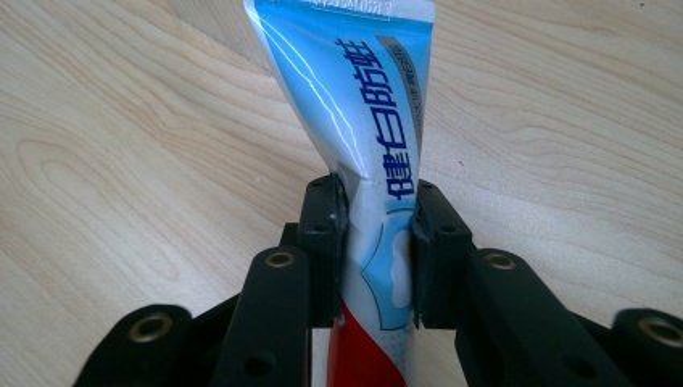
How far is the toothpaste tube near (x=366, y=121) from me, looking through this camera?
8.1 centimeters
From the camera, how far is the spot at pixel (x=582, y=110)?
17.3 centimeters
camera to the spot at pixel (x=463, y=60) distance pls
18.5 centimeters
what depth is the spot at pixel (x=558, y=284) at
15.5 centimeters
I'd like to know how much farther the spot at pixel (x=86, y=95) is than the spot at pixel (x=34, y=329) from where the camera is.
2.9 centimeters
What's the range from the camera to the spot at pixel (x=300, y=165)?
17.7 centimeters
